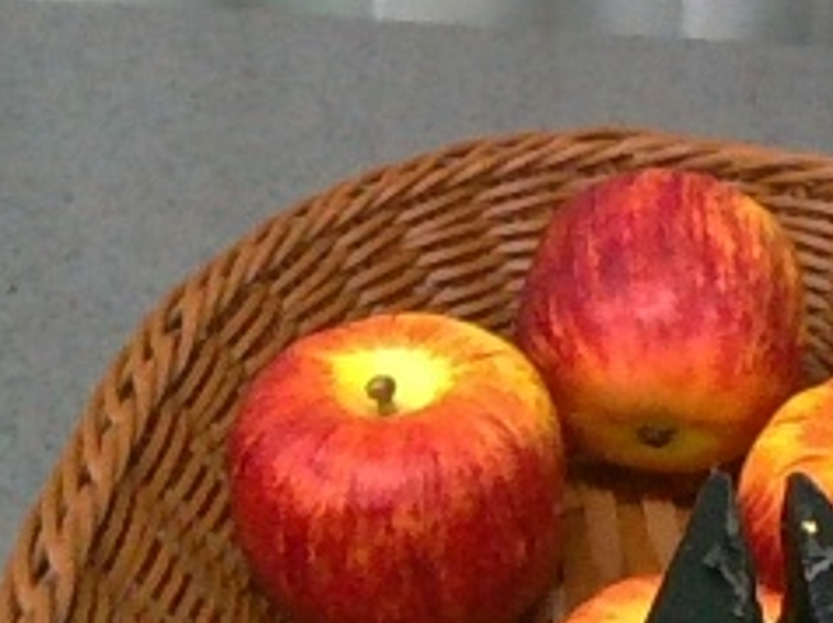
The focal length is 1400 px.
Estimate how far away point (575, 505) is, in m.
0.348
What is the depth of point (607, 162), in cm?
39.7
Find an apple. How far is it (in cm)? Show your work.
Location: (400, 477)
Edge pixels: (232, 491), (565, 491)
Size in the image = 565 - 232 = 333 px
True size ≈ 6.7 cm
Distance from the camera = focal length · true size / size in the image = 1400 · 6.7 / 333 = 28.2 cm
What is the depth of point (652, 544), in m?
0.341
